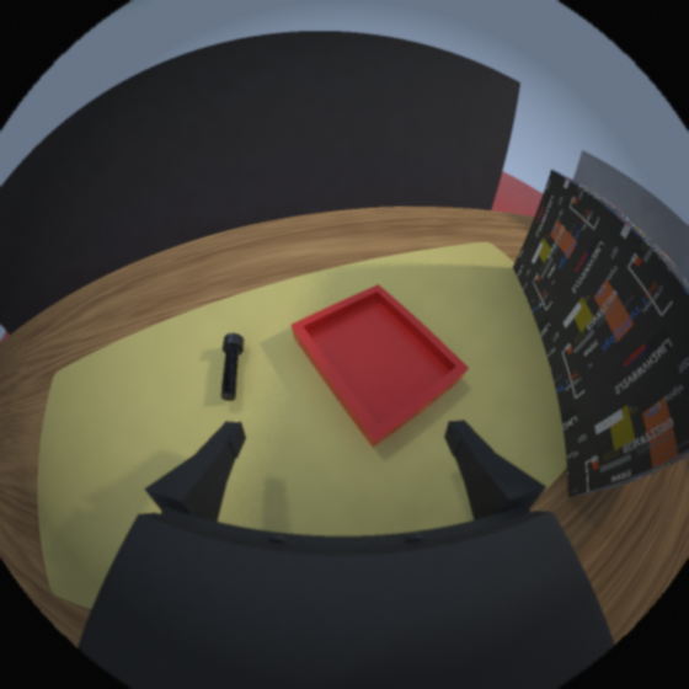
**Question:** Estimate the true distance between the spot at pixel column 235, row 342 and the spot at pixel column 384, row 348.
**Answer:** 0.100 m

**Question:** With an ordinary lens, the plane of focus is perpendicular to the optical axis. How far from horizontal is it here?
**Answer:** 37 degrees

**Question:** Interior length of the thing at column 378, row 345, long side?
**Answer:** 0.081 m

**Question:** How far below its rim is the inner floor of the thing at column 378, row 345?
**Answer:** 0.008 m

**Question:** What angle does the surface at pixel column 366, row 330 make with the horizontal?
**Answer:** 0 degrees

